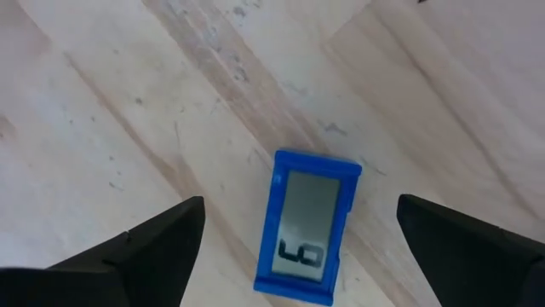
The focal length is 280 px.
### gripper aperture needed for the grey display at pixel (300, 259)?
0.021 m

